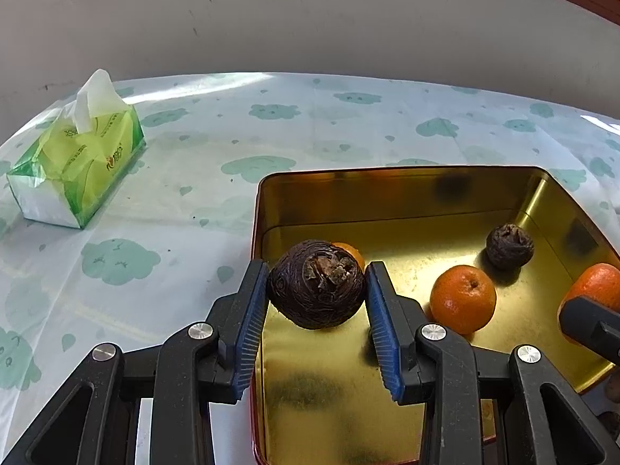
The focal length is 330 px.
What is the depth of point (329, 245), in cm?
11.9
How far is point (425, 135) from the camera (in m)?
0.369
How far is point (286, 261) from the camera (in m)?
0.115
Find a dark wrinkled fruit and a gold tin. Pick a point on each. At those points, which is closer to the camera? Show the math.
Dark wrinkled fruit: pixel (315, 283), depth ~ 10.7 cm
Gold tin: pixel (327, 420), depth ~ 13.2 cm
Compare the depths: 10.7 < 13.2
Answer: dark wrinkled fruit
